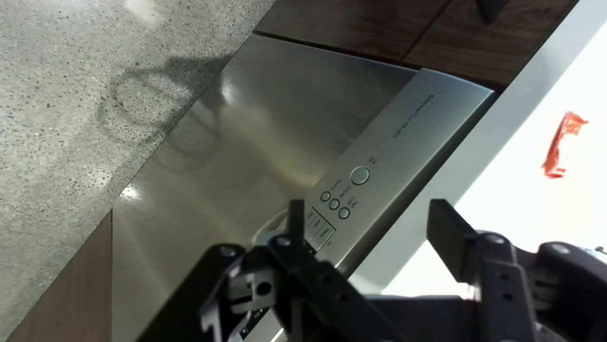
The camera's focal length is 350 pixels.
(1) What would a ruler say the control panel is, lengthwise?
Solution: about 23 centimeters
